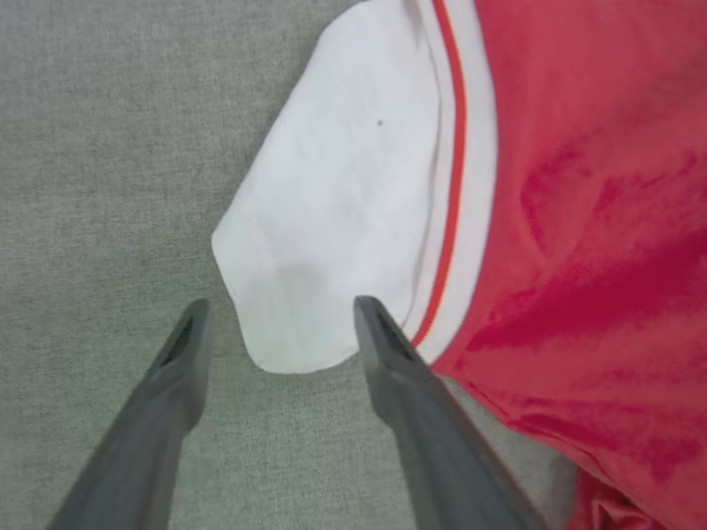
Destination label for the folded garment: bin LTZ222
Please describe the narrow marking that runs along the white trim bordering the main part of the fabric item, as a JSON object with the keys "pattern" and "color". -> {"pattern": "stripe", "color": "red"}
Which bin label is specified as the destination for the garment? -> Bin LTZ222
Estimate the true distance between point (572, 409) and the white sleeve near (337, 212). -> I'd say 4.7 inches.
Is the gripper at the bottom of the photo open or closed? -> It is open.
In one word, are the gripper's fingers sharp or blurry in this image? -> Blurry
